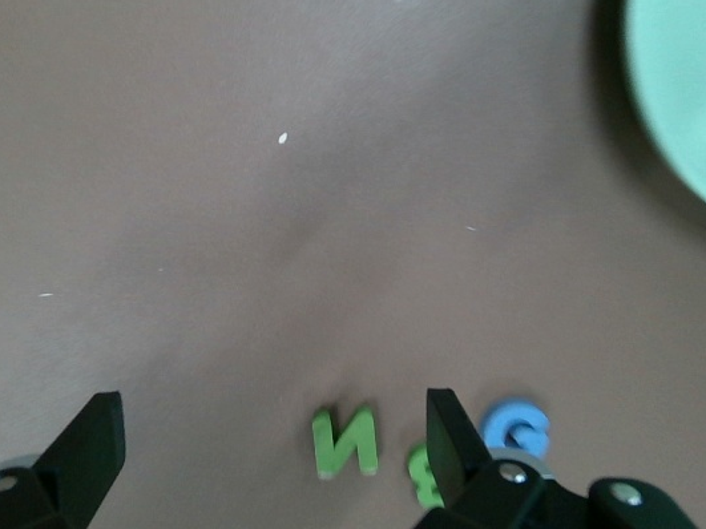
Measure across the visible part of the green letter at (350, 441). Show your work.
Physical size ≈ 2.9 cm
Edge pixels: (315, 445), (375, 439)
Size in pixels = √((375 - 315)² + (445 - 439)²) = 60 px
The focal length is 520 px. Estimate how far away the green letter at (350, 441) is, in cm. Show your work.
Depth = focal length · physical size / size in pixels = 520 · 2.9 / 60 = 25.1 cm
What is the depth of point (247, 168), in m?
0.238
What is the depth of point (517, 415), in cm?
24.7
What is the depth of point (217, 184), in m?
0.239
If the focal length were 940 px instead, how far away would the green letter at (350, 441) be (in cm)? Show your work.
Depth = focal length · physical size / size in pixels = 940 · 2.9 / 60 = 45.4 cm
